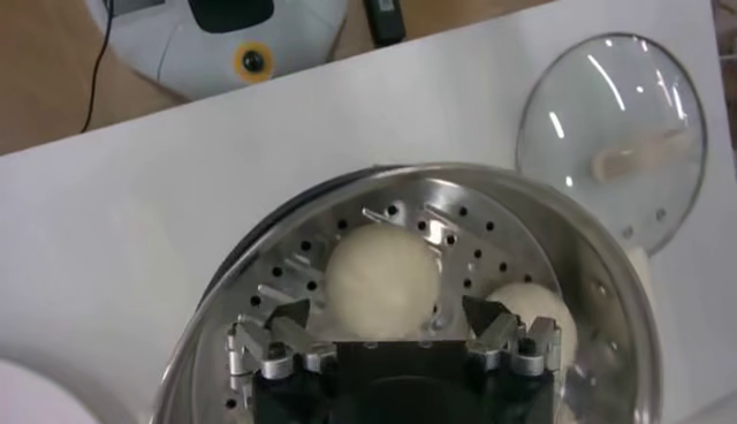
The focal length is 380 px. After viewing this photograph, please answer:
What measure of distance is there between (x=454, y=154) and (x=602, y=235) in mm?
234

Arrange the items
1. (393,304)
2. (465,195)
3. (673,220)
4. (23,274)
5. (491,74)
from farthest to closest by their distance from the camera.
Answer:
(673,220)
(491,74)
(23,274)
(465,195)
(393,304)

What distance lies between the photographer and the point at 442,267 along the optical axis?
277 mm

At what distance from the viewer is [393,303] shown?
22.4 centimetres

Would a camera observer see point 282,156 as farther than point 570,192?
No

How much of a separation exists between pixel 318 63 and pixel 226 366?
0.814 meters

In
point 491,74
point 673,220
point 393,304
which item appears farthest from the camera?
point 673,220

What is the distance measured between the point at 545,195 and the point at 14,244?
43.8 cm

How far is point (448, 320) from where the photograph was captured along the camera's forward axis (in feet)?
0.922

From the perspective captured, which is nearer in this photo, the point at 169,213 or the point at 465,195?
the point at 465,195

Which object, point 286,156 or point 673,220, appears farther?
point 673,220

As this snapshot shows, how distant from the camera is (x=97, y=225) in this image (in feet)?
1.155

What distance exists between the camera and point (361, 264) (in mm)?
221

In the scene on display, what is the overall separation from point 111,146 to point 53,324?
0.173 meters

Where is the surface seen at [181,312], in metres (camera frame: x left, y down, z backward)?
(0.189, 0.093, -0.375)

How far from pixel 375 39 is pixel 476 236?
987 millimetres

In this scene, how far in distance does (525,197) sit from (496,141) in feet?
0.789

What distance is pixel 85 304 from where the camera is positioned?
13.96 inches

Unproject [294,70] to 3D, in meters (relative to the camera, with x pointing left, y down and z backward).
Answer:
(0.182, -0.348, -0.891)

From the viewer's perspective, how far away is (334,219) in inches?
9.91

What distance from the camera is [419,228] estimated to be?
0.882 ft

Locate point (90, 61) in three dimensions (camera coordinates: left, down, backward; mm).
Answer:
(765, -428, -1021)

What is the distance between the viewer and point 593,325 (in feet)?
0.892
